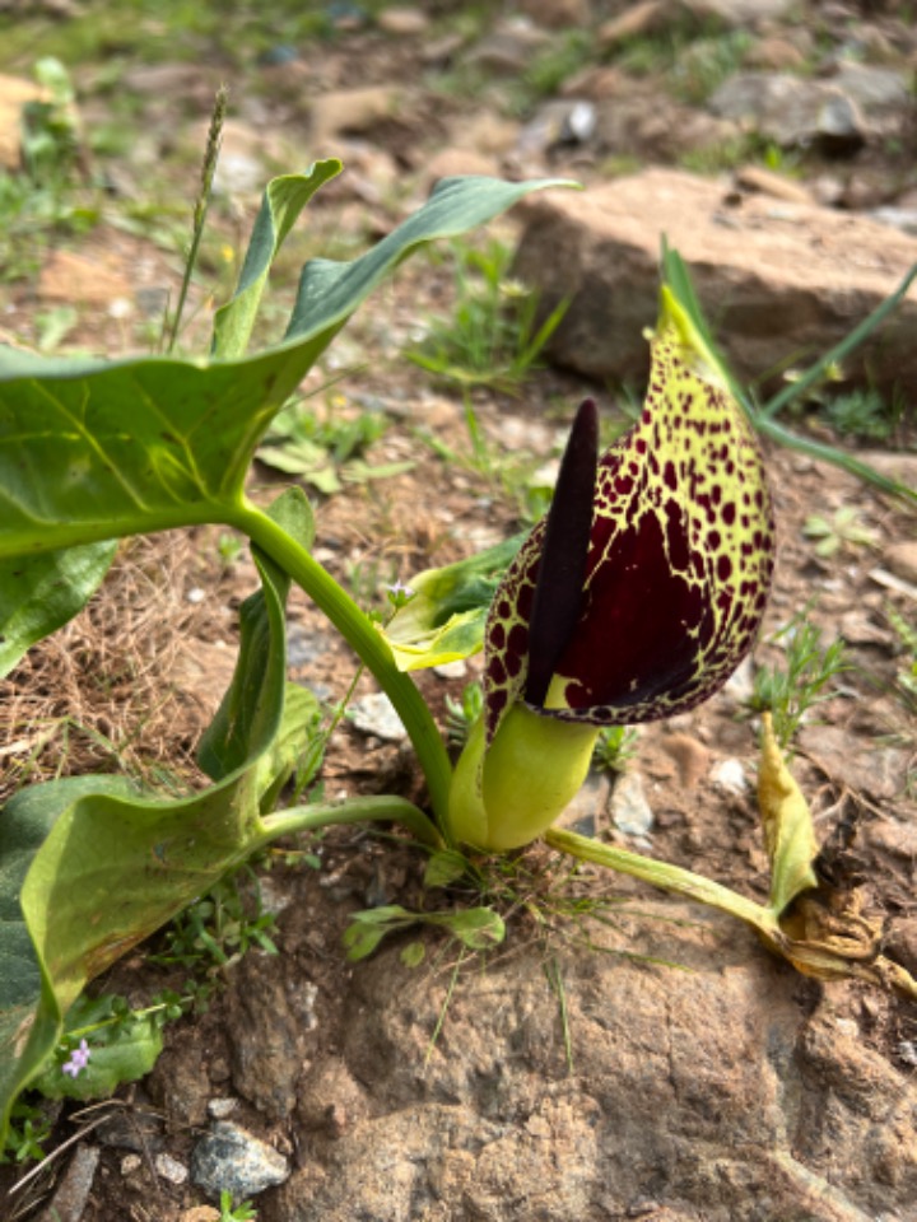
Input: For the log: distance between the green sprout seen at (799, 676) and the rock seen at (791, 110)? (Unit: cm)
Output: Straight line: 66.6 cm.
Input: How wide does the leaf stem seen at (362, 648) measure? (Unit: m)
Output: My estimate is 0.009 m.
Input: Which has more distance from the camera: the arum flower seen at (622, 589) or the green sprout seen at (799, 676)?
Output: That would be the green sprout.
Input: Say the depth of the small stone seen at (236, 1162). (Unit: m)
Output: 0.528 m from the camera.
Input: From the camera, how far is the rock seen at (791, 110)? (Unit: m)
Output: 1.222 m, roughly.
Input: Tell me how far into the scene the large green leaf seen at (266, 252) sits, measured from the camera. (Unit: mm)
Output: 484 mm from the camera.
